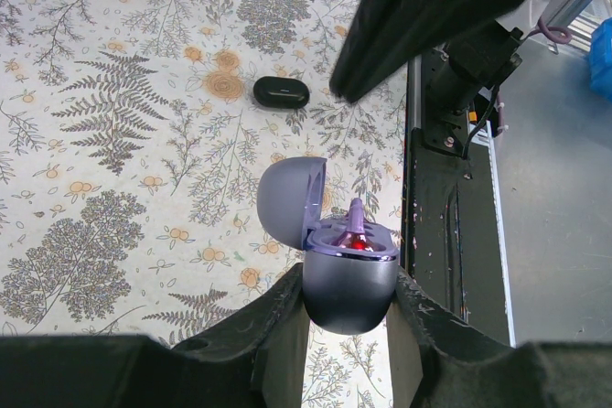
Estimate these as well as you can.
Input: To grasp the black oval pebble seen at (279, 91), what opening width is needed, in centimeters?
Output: ~3.6 cm
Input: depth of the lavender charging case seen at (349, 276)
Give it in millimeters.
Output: ~103 mm
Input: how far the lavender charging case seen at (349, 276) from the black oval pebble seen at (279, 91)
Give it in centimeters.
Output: ~40.0 cm
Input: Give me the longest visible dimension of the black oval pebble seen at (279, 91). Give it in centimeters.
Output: ~6.4 cm
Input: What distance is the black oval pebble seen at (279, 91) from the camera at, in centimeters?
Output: ~45.7 cm
